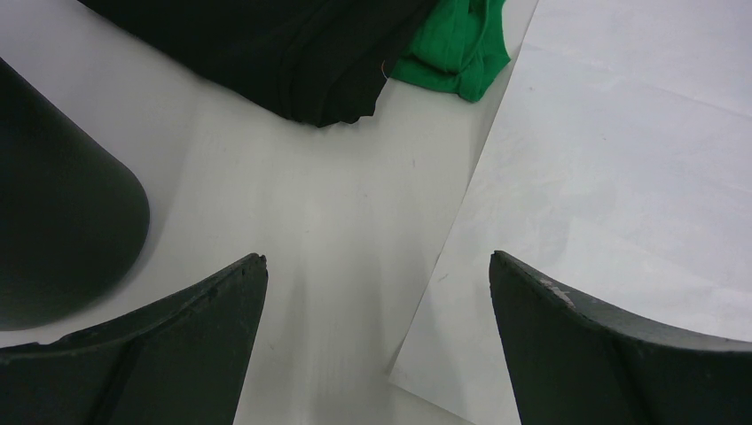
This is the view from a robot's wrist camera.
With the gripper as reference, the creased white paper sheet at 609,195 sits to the right.
